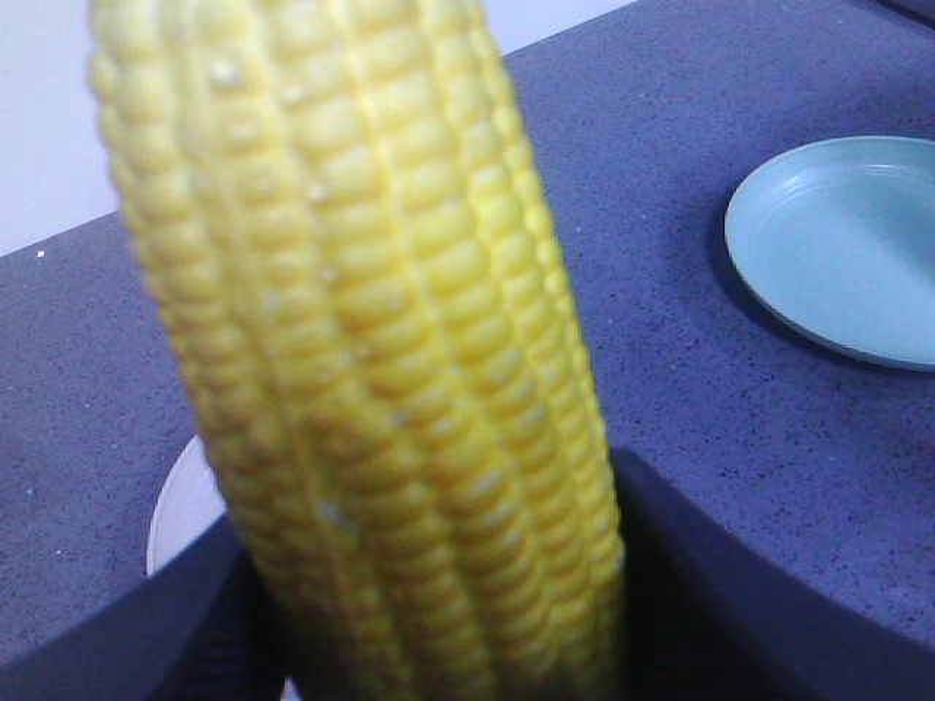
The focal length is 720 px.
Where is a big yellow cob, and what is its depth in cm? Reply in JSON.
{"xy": [332, 205], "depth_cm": 6.9}
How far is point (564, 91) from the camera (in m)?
0.642
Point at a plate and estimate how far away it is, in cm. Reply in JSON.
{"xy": [829, 227], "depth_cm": 48.1}
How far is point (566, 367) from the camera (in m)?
0.085
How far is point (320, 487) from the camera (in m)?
0.077
